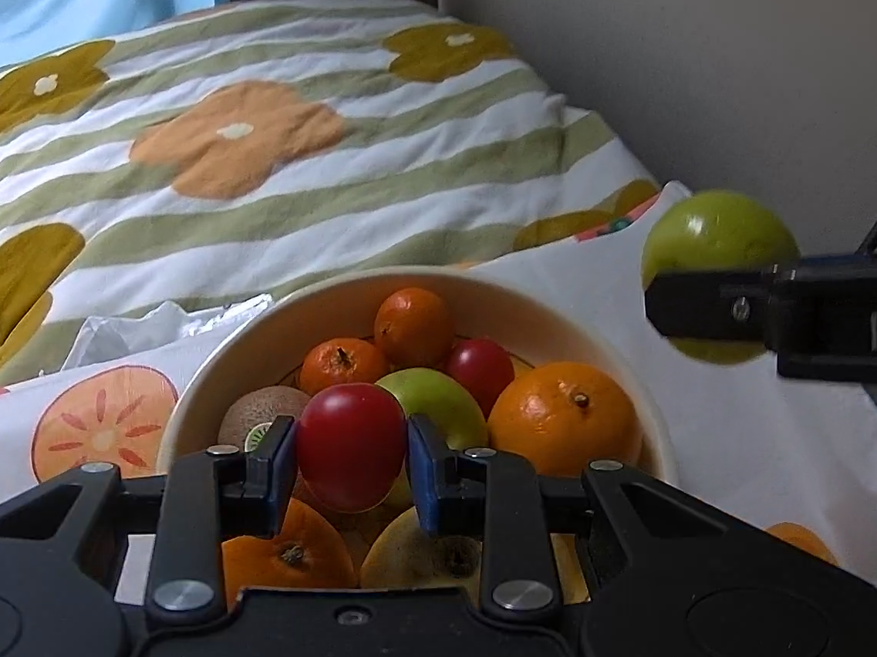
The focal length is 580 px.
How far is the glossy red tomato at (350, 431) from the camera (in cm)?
14.8
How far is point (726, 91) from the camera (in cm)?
65.6
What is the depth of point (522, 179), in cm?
65.2
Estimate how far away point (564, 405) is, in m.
0.193
